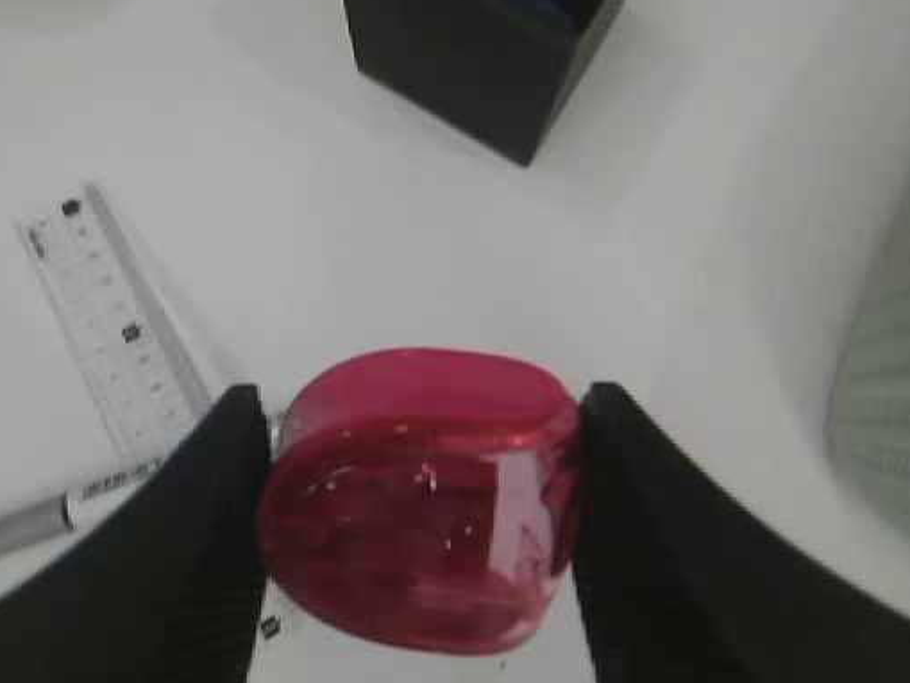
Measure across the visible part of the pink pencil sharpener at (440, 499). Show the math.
Physical size ≈ 3.6 cm
Opposite edges: (272, 472), (575, 522)
Size in pixels = √((575 - 272)² + (522 - 472)²) = 307 px
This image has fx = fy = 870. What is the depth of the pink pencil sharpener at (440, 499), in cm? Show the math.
Depth = focal length × physical size / size in pixels = 870 × 3.6 / 307 = 10.2 cm
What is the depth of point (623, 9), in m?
0.32
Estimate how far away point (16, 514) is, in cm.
27.9
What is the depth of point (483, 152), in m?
0.31
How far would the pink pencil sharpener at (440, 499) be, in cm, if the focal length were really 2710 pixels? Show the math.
Depth = focal length × physical size / size in pixels = 2710 × 3.6 / 307 = 31.8 cm
